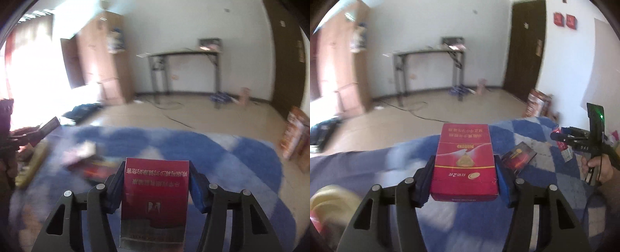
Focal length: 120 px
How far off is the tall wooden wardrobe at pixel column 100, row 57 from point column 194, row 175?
2.09 meters
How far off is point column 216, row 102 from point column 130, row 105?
1.29 meters
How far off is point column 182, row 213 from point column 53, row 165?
0.41 meters
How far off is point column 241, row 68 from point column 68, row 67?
3.20 meters
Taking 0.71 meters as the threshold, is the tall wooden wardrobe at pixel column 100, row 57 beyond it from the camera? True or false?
true
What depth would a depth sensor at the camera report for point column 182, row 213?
0.08 meters
